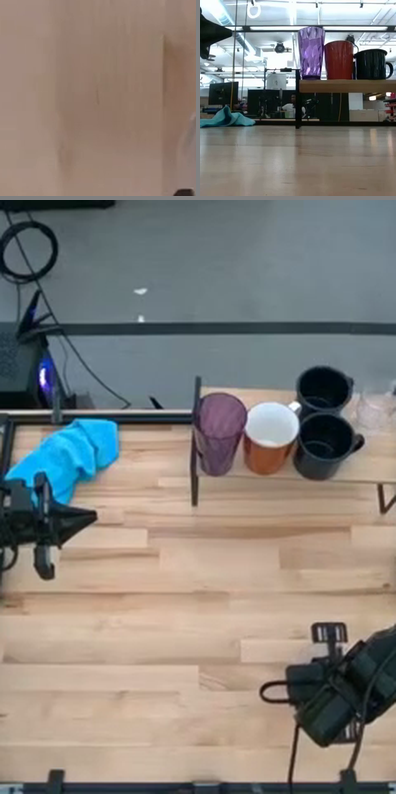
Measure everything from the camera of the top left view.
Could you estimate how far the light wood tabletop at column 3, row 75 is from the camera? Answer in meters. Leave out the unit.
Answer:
0.173
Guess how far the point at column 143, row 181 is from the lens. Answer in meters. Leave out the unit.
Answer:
0.173
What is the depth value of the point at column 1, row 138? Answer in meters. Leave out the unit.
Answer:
0.177
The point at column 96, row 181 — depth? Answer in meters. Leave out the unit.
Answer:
0.176
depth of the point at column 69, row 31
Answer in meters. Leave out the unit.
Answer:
0.167
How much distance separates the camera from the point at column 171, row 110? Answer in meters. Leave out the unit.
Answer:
0.168
